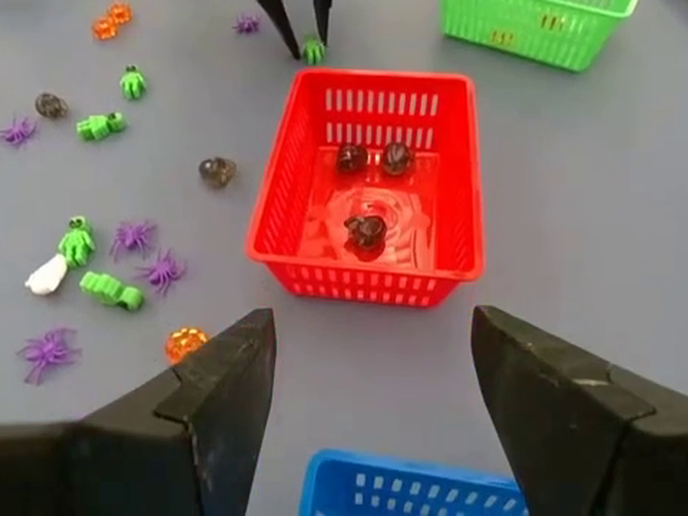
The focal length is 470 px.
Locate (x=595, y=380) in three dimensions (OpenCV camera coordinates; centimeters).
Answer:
(3.7, 1.8, 7.0)

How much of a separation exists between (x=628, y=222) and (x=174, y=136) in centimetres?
32.5

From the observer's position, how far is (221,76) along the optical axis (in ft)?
1.29

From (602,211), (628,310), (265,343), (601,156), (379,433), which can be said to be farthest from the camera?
(601,156)

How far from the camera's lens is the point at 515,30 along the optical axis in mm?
382

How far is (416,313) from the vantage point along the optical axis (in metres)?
0.27

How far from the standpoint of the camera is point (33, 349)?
0.837 ft

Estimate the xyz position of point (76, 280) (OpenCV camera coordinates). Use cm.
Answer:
(-16.6, 1.4, 28.2)

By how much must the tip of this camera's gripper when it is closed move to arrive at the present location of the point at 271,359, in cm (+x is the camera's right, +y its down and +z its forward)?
(-2.2, 0.3, -1.1)

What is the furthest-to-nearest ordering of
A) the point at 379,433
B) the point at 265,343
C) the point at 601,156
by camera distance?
1. the point at 601,156
2. the point at 379,433
3. the point at 265,343

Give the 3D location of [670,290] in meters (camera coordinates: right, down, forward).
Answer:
(0.188, 0.019, 0.274)

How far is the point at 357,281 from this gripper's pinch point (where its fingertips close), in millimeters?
130

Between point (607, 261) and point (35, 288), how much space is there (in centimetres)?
34.5

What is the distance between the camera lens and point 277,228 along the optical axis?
25.7 centimetres

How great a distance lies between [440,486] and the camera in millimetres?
174

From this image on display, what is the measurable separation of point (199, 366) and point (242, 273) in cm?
21.3

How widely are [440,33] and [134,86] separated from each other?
273 mm

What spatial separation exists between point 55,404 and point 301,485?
0.449ft

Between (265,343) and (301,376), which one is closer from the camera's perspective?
(265,343)

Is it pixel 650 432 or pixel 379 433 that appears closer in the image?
pixel 650 432

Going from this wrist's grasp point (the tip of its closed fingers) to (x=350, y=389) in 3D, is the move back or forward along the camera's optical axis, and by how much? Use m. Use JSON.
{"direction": "forward", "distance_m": 0.133}

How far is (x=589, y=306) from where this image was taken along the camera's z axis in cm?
26.9

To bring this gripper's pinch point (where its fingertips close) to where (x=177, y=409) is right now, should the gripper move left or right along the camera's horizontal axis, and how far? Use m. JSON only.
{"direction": "left", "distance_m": 0.029}

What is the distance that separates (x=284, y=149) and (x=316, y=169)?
0.06 metres

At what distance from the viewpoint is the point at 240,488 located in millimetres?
80

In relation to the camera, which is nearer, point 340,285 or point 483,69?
point 340,285

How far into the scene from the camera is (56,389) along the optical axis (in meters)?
0.24
